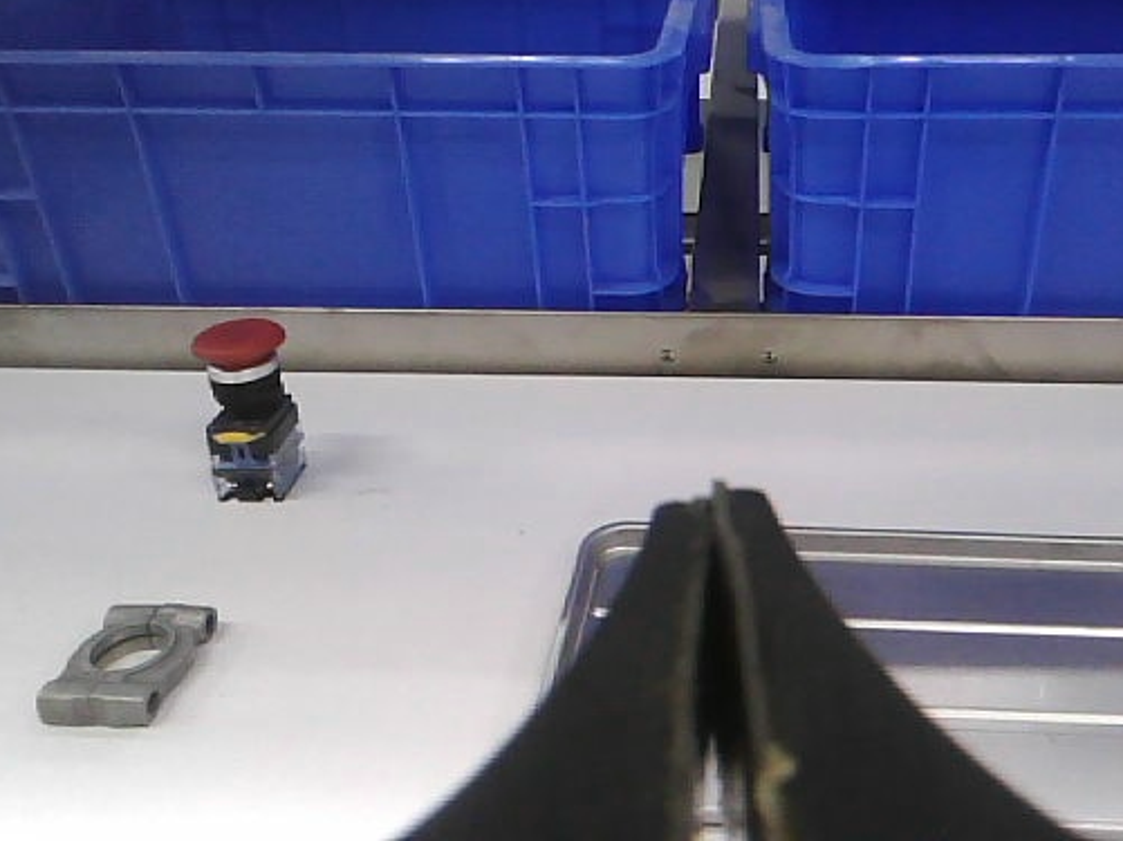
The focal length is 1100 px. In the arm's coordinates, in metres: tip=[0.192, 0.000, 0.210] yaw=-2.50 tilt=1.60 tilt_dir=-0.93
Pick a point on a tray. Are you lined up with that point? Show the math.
Tray: pixel (1103, 564)
Spot straight below the gripper: below the picture
Offset right in the picture ≈ 0.157 m
Offset up in the picture ≈ 0.283 m
Picture right, in the arm's axes = (cos(yaw), sin(yaw)) = (cos(-2.50), sin(-2.50)) = (-0.801, -0.598)
Picture up, in the arm's axes = (-sin(yaw), cos(yaw)) = (0.598, -0.801)
Move = offset right × picture right + offset up × picture up = 0.157 × (-0.801, -0.598) + 0.283 × (0.598, -0.801) = (0.043, -0.321) m
Target = tip + move = (0.192, 0.000) + (0.043, -0.321) = (0.235, -0.321) m
Distance to move = √(0.043² + (-0.321)²) = 0.324 m
Lined up (within 0.02 m)? 0.324 ≥ 0.02, so no
